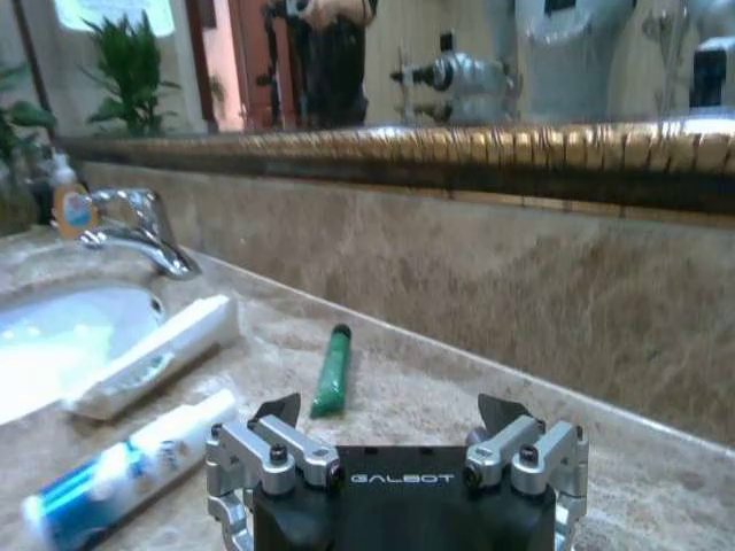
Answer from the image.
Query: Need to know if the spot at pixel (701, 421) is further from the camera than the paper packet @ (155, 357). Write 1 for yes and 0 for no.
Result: 0
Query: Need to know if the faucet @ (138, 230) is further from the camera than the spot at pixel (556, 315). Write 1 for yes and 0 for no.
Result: 1
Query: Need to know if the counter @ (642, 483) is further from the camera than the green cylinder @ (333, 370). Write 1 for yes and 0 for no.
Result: 0
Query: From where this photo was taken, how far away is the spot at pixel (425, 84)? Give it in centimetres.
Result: 100.7 cm.
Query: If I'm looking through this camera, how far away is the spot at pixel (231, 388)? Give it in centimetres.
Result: 39.6 cm.
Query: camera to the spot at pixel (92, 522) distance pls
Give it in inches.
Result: 10.0 in.
